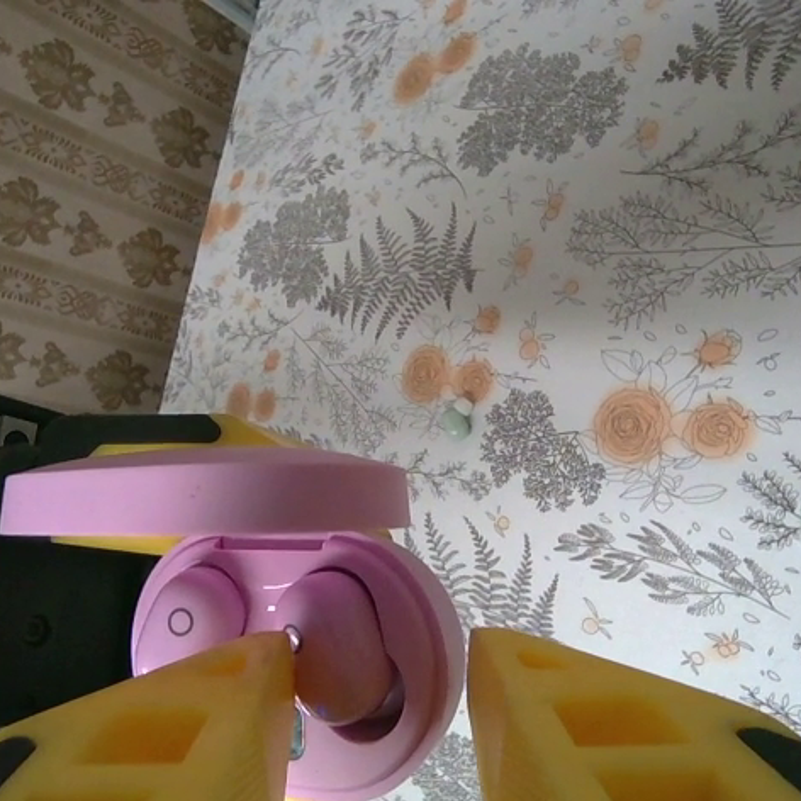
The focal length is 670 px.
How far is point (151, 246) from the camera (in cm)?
74.6
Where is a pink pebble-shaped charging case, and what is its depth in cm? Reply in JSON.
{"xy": [263, 564], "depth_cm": 10.5}
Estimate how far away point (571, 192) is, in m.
0.392
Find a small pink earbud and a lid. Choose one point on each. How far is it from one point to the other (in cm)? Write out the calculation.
Small pink earbud: pixel (347, 677), depth ≈ 9.0 cm
Lid: pixel (204, 491), depth ≈ 7.2 cm
Difference across the image ≈ 3.2 cm
Depth difference = 9.0 - 7.2 = 1.8 cm
Straight-line distance = sqrt(difference across the image^2 + depth difference^2) = sqrt(3.2^2 + 1.8^2) = 3.7 cm
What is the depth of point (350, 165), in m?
0.546
